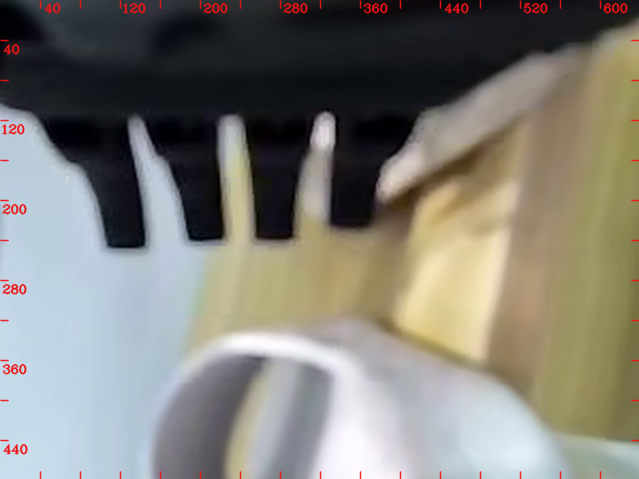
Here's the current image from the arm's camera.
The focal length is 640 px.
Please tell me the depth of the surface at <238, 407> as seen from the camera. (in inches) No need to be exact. 9 in
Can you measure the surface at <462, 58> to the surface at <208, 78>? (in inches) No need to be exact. 1 in
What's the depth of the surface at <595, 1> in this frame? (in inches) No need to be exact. 2 in
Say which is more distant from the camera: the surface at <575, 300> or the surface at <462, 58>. The surface at <575, 300>
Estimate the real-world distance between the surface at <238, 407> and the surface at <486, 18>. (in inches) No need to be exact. 8 in
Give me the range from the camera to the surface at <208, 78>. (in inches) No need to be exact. 3 in
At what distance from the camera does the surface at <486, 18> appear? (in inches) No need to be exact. 2 in
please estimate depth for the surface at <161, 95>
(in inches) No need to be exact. 3 in
